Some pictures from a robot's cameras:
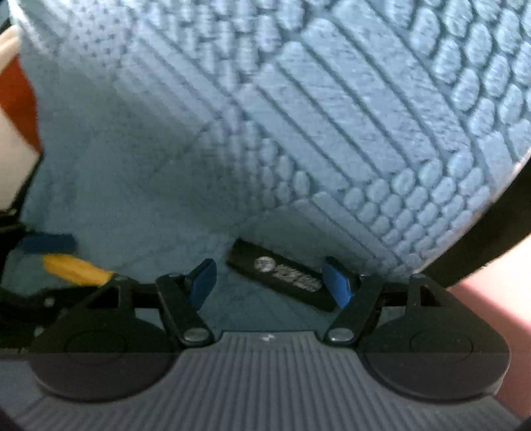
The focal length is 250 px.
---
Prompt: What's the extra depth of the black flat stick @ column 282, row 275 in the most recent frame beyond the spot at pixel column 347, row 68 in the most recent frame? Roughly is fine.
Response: 96mm

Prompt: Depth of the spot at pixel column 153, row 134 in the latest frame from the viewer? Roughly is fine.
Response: 125mm

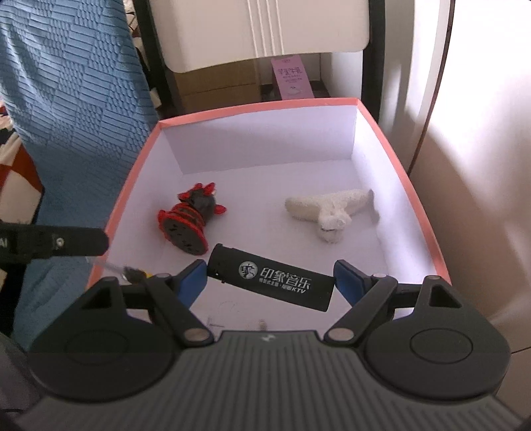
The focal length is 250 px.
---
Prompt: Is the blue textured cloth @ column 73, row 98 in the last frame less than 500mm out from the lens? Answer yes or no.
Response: Yes

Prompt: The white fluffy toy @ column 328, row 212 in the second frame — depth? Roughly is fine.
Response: 284mm

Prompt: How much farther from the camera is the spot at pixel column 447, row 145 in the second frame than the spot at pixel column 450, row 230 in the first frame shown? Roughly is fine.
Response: 170mm

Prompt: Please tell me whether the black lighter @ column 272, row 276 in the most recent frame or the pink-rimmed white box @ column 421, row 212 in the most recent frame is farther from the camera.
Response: The pink-rimmed white box

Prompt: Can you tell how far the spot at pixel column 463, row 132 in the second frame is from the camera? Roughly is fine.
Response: 221mm

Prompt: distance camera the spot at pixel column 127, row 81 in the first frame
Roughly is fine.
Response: 102mm

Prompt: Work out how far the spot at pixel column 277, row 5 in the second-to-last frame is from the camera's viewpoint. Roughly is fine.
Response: 57mm

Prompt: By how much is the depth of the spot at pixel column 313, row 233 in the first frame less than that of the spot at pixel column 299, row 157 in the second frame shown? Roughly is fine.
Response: 236mm

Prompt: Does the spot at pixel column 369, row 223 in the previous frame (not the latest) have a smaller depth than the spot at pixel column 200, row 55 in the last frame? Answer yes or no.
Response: Yes

